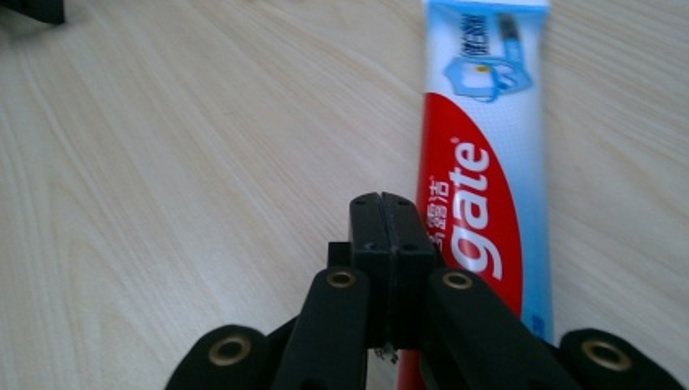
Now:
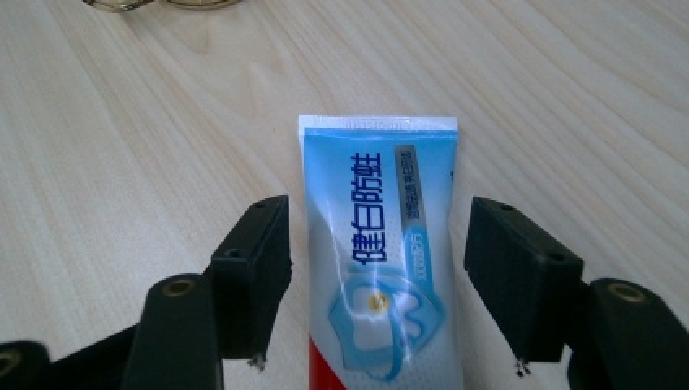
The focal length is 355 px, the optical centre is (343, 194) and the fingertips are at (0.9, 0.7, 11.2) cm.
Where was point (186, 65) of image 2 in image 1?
[288, 11]
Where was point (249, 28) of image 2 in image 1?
out of view
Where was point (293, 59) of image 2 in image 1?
out of view
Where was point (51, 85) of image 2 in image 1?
[192, 38]
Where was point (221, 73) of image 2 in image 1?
[316, 10]
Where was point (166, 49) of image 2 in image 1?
[273, 5]
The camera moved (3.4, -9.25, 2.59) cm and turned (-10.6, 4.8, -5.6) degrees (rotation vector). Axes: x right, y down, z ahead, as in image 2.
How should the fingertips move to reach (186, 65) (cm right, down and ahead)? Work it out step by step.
Same point in image 1: (288, 11)
Lens distortion: small
With the camera's turn undone = (288, 11) rotated by (10.6, -4.8, 5.6) degrees = (272, -93)
Shift in y = -93 − 65 = -158 px
Pixels from centre = -93 − 194 = -287 px
Depth = (focal length × move down − pixels from centre × move ahead) / shift = (355 × (-9.25) − (-287) × 2.59) / (-158) = (-3283.75 − (-743.33)) / (-158) = -2540.42 / (-158) = 16.1 cm
Right of the camera = (x − centre x) × depth / focal length = (186 − 343) × 16.1 / 355 = -7.1 cm
Down from the camera = (y − centre y) × depth / focal length = (65 − 194) × 16.1 / 355 = -5.9 cm
From the fingertips = (right, down, depth) − fingertips = (-7.1, -5.9, 16.1) − (0.9, 0.7, 11.2) = (-8.0, -6.6, 4.9) cm
Between the fingers? no
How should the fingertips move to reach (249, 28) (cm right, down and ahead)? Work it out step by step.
Same point in image 1: out of view, so can't triangulate
Depth ≈ 16.3 cm
Right of the camera = (x − centre x) × depth / focal length = (249 − 343) × 16.3 / 355 = -4.3 cm
Down from the camera = (y − centre y) × depth / focal length = (28 − 194) × 16.3 / 355 = -7.6 cm
From the fingertips = (right, down, depth) − fingertips = (-4.3, -7.6, 16.3) − (0.9, 0.7, 11.2) = (-5.2, -8.3, 5.1) cm
Between the fingers? no
